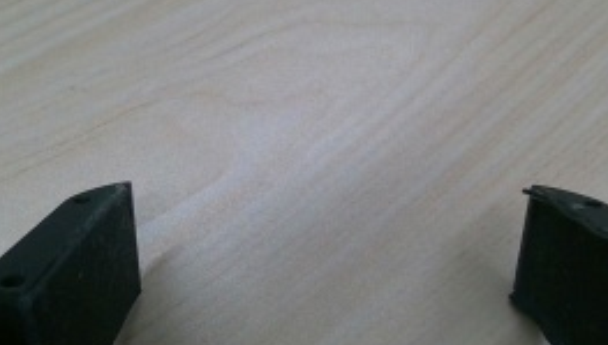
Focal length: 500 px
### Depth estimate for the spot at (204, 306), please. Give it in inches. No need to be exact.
about 4 in

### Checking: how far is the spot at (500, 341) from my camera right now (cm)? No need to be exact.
about 10 cm

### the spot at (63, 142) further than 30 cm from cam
no

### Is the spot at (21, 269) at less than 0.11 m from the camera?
yes

